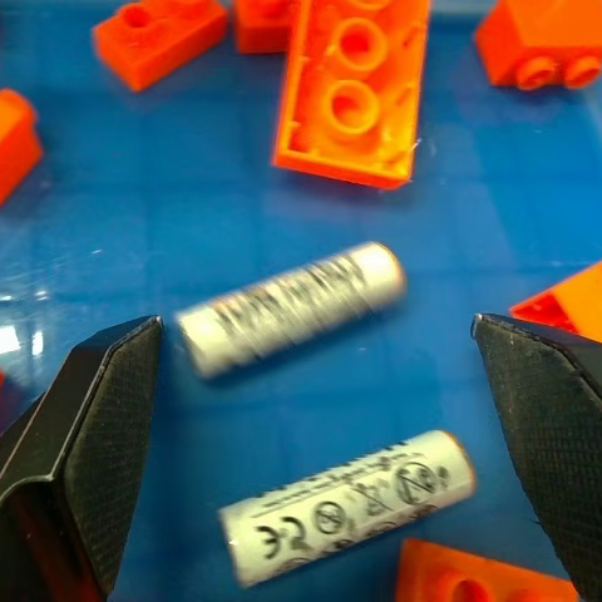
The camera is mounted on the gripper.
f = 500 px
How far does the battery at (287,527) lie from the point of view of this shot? around 88 mm
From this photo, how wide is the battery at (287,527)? around 14 mm
